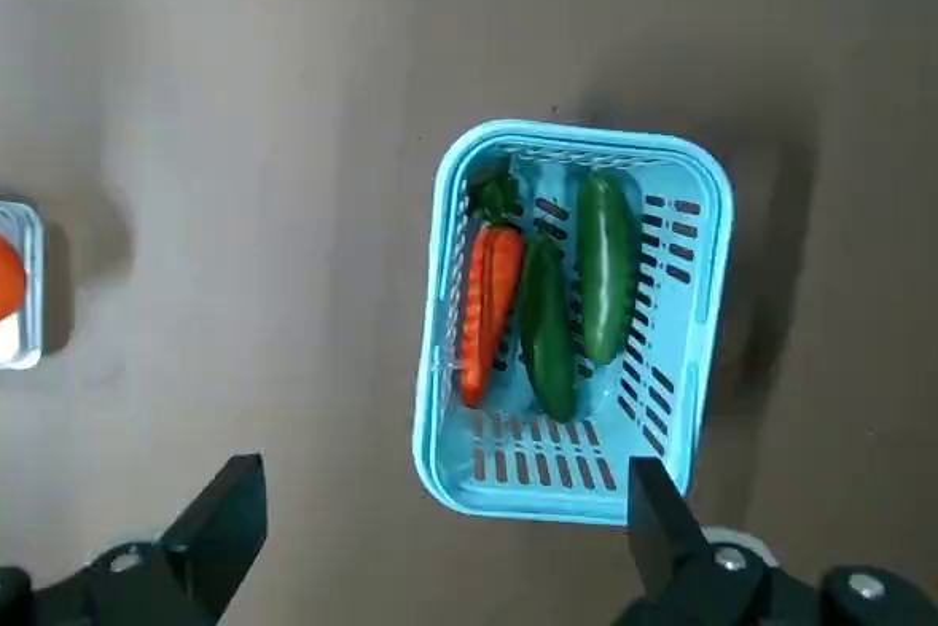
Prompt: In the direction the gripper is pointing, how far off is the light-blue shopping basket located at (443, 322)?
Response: Looks like 270 millimetres.

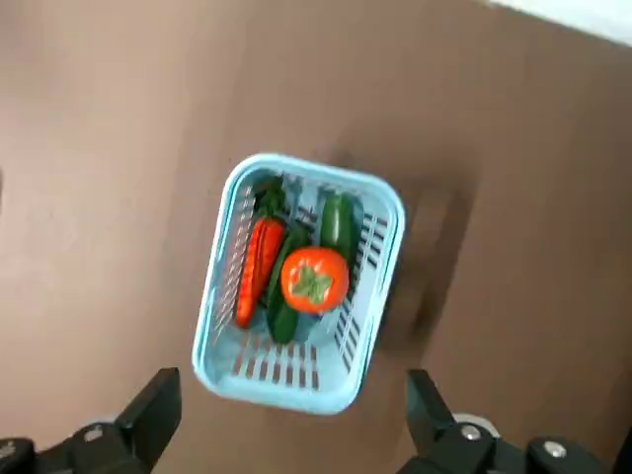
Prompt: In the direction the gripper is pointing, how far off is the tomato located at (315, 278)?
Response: Looks like 327 millimetres.

